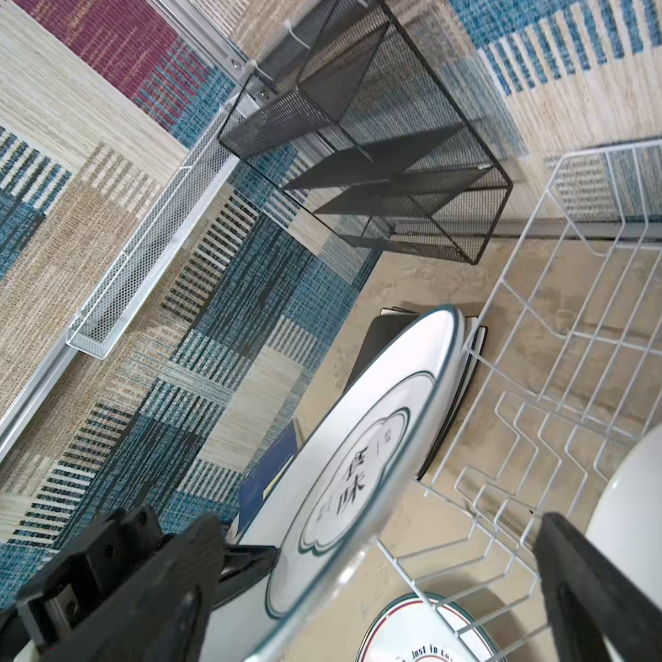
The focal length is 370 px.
1. Distance from the end of the fingers to the round white plate at (409, 635), please. Use mm. Answer in a sentence.
From the fingertips, the distance to the round white plate at (409, 635) comes to 400 mm.
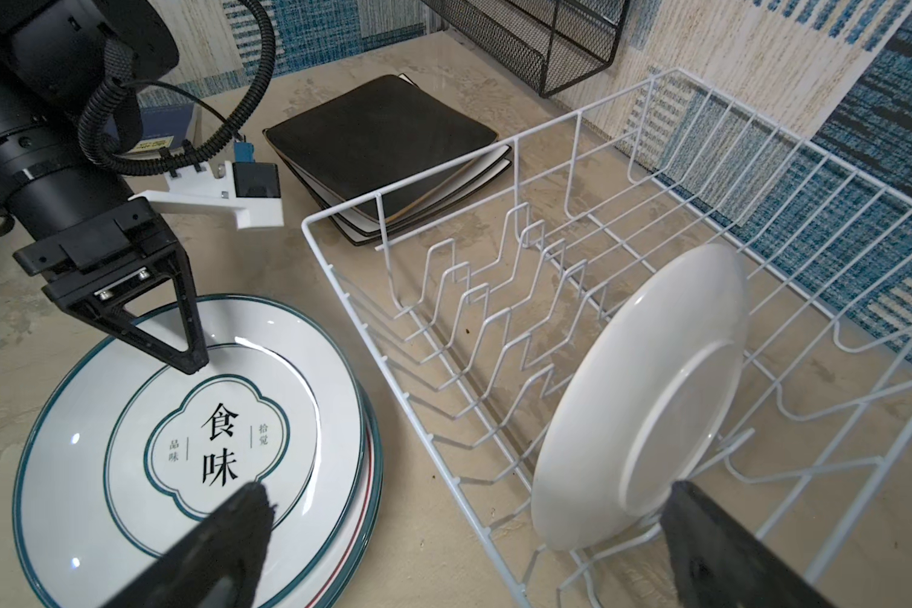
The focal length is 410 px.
2. Distance from the end of the fingers to the round white plate at (142, 450), please. Use mm. Answer in a sentence.
From the fingertips, the distance to the round white plate at (142, 450) comes to 307 mm.
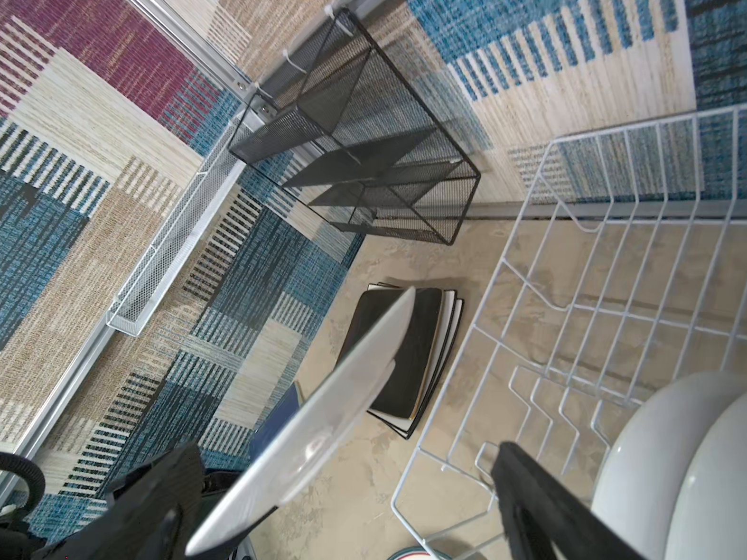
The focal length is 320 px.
3. Distance from the end of the fingers to the white plate at (652, 453), please. Use mm. Answer in a sentence.
From the fingertips, the distance to the white plate at (652, 453) comes to 195 mm.
